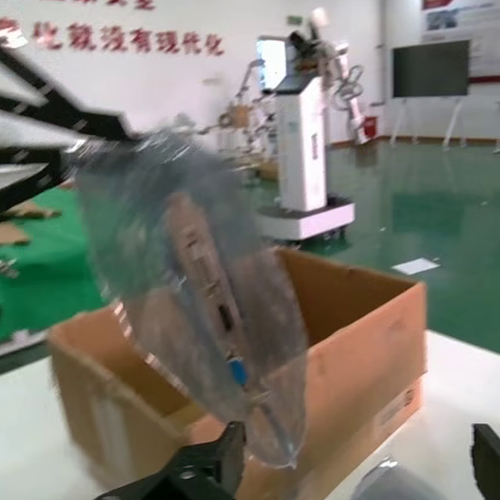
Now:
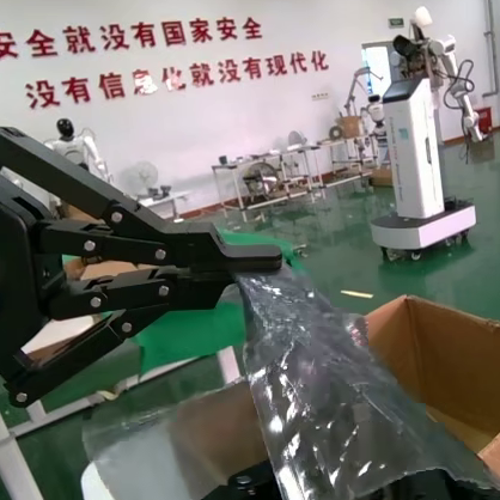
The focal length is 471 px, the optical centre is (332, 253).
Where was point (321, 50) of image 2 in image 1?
[217, 35]
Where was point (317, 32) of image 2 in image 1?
[213, 14]
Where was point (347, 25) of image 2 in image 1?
[246, 14]
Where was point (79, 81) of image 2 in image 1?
out of view
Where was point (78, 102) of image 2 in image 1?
out of view
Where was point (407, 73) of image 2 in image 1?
[300, 69]
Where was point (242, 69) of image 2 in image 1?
[129, 40]
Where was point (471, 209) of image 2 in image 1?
[350, 207]
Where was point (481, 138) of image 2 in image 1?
[364, 141]
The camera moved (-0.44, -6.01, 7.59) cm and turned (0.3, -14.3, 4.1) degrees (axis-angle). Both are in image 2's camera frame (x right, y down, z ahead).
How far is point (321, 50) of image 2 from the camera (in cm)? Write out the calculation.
Same point in image 1: (217, 35)
Lens distortion: small
With the camera's turn undone = (217, 35) rotated by (-0.3, 14.3, -4.1) degrees = (322, 49)
Parallax in x = 322 − 321 = 1 px, too small to triangulate
Depth ≈ 665.7 cm
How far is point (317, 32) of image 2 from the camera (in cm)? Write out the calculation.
Same point in image 1: (213, 14)
Lens distortion: small
With the camera's turn undone = (213, 14) rotated by (-0.3, 14.3, -4.1) degrees = (317, 30)
Parallax in y = 30 − 32 = -2 px, too small to triangulate
Depth ≈ 659.3 cm
